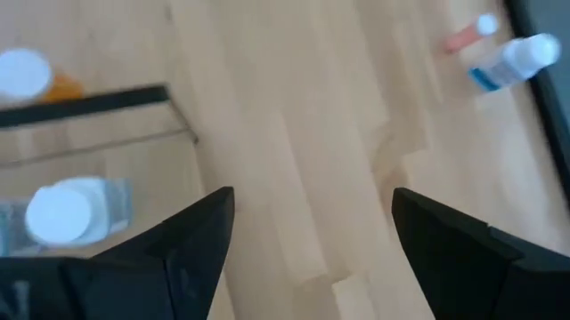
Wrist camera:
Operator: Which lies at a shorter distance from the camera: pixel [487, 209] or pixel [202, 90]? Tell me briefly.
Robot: Out of pixel [487, 209] and pixel [202, 90], closest to the camera is pixel [202, 90].
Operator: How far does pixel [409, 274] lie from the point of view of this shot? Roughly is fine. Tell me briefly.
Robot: The range from the camera to pixel [409, 274] is 372 millimeters.
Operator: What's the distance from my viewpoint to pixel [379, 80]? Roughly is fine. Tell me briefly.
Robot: Seen from the camera, pixel [379, 80] lies at a depth of 390 millimeters.
